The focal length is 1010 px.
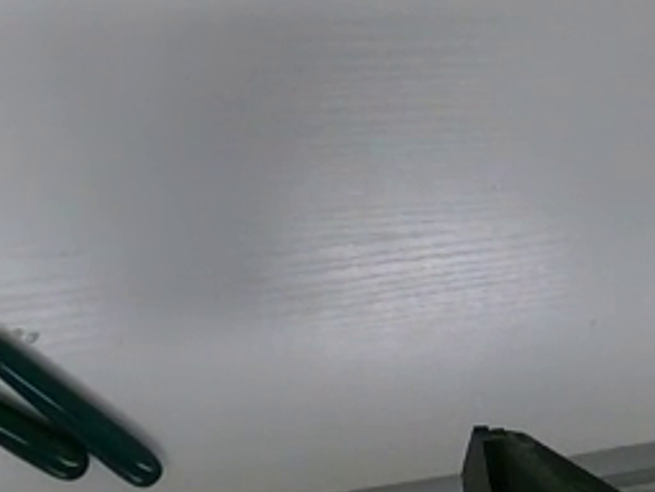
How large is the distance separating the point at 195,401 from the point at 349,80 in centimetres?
12.5

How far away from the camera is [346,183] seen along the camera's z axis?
35.0 centimetres

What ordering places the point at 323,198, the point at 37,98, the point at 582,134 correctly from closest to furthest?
the point at 37,98, the point at 323,198, the point at 582,134

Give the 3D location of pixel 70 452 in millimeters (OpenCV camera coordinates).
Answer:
(-90, 72, 341)

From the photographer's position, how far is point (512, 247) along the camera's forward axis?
14.94 inches

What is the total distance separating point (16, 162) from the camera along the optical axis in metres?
0.312

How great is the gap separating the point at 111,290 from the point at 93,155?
1.85 inches

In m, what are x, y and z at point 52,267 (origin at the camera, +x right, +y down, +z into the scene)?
(-0.091, 0.007, 0.327)

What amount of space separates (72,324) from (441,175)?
0.452 feet

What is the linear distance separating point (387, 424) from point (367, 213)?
8.7cm

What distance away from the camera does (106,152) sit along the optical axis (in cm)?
32.0

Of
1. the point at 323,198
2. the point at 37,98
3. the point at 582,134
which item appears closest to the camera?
the point at 37,98

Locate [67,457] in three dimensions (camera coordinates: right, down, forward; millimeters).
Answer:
(-91, 74, 340)

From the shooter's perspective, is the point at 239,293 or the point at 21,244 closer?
the point at 21,244

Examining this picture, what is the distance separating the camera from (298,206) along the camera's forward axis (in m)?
0.347

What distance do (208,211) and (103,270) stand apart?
4.0 cm

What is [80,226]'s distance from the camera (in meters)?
0.325

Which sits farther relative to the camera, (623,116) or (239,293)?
(623,116)

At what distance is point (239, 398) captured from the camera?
36.5 centimetres

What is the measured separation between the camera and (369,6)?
0.332 m

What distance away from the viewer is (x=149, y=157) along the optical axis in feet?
1.067

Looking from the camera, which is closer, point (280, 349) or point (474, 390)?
point (280, 349)

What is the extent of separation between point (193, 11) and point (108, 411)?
14.0 cm
